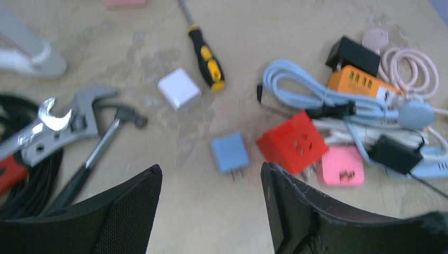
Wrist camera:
Query: which direction should the gripper slide sideways so it gets farther from the wrench located at [58, 125]?
Result: right
Query: So in this frame, is the white charger block located at [179, 88] off to the left or the right of the gripper?
Result: left
Query: Toward the white charger block located at [179, 88]: must the pink socket located at [341, 165] shift left or right in the frame?
Result: left
Query: which way from the jaws is the yellow-and-black screwdriver located at [207, 54] in the image, right or left?
Result: left
Query: For moving the wrench located at [58, 125] to the yellow-and-black screwdriver located at [207, 54], state the direction in the image: up or down.
Result: up
